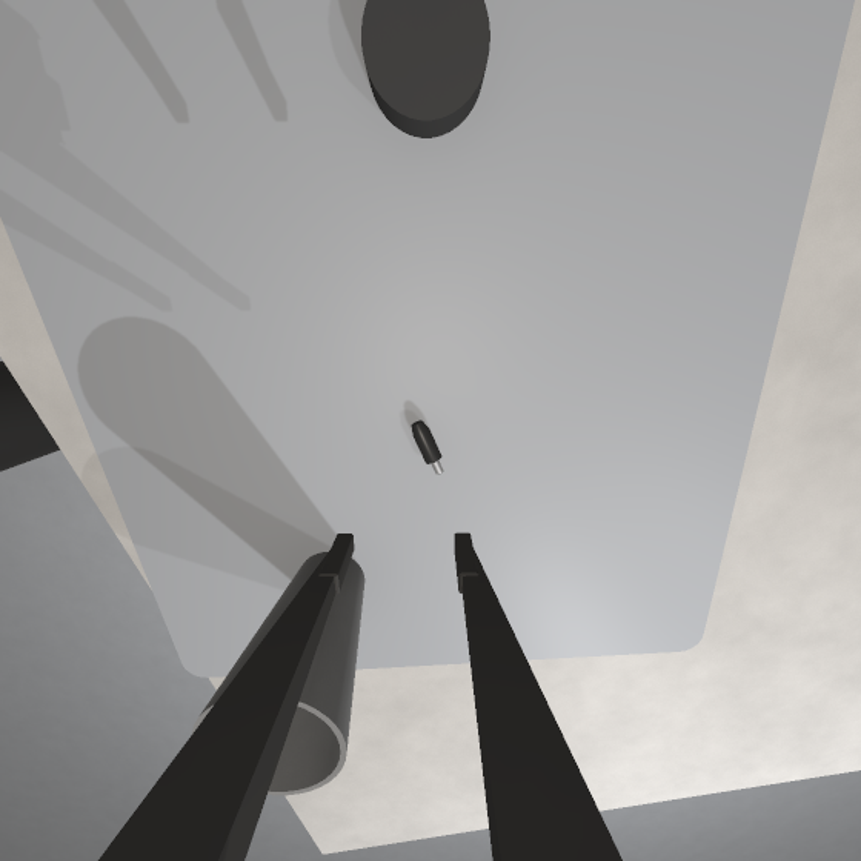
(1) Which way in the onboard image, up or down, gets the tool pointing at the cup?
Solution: down
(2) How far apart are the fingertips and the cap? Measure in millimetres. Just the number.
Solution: 207
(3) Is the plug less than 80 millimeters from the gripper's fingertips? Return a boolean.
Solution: False
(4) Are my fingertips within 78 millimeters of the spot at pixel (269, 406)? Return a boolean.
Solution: False
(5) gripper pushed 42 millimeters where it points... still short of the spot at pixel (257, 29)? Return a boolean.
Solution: True
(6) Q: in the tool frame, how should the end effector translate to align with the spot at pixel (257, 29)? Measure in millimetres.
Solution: left 72, up 208
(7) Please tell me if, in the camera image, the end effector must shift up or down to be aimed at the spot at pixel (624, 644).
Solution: down
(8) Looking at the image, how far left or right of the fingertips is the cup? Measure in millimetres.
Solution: left 41
